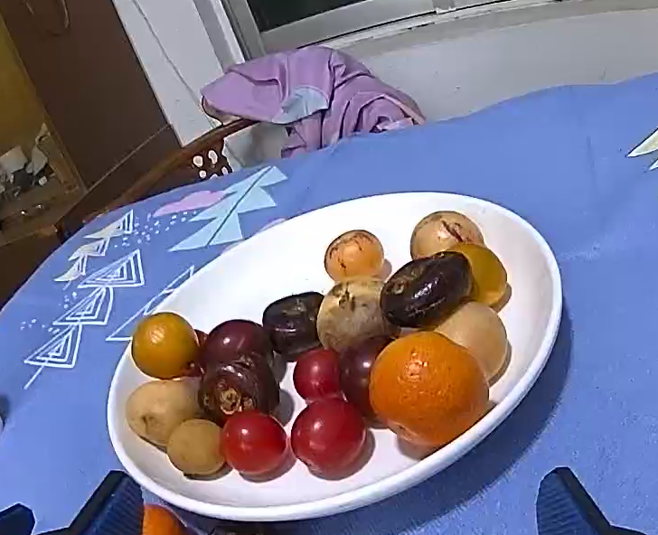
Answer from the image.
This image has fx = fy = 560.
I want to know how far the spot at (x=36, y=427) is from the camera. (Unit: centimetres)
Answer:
Depth: 36.7 centimetres.
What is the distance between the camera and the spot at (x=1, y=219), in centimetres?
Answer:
Roughly 132.1 centimetres.
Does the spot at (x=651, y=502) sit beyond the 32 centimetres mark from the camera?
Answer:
No.
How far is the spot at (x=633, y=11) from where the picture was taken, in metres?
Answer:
About 1.061 metres from the camera.
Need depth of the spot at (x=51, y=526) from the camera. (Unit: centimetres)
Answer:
Roughly 27.4 centimetres from the viewpoint.
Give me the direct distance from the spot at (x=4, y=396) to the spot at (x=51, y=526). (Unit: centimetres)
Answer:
I get 19.6 centimetres.
